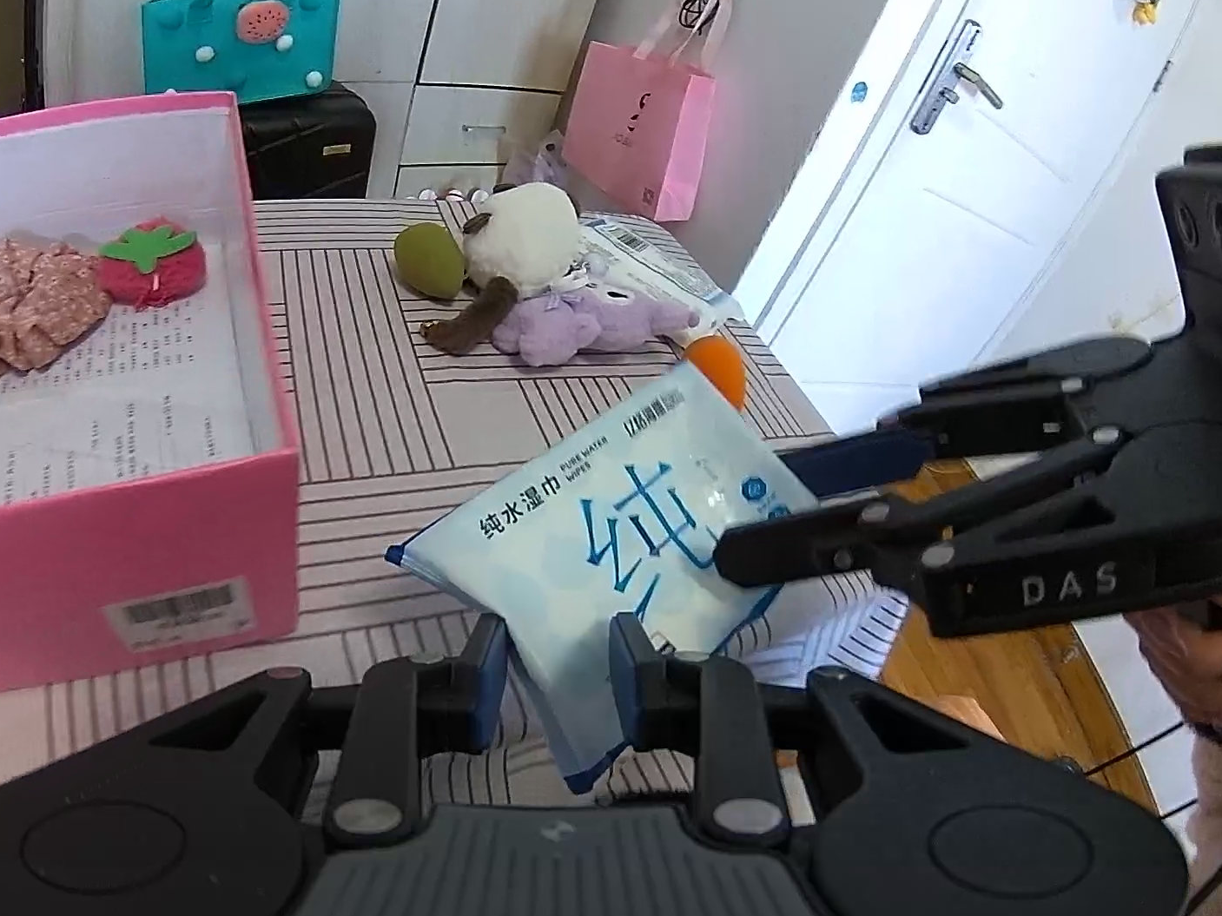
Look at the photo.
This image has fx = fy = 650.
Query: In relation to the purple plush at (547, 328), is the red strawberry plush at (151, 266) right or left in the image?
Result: left
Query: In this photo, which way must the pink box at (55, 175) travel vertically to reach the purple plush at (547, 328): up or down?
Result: down
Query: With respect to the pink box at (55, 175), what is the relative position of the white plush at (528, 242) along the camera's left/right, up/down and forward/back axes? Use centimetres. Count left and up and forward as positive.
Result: (-27.8, -3.5, 11.3)
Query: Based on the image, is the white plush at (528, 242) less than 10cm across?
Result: Yes
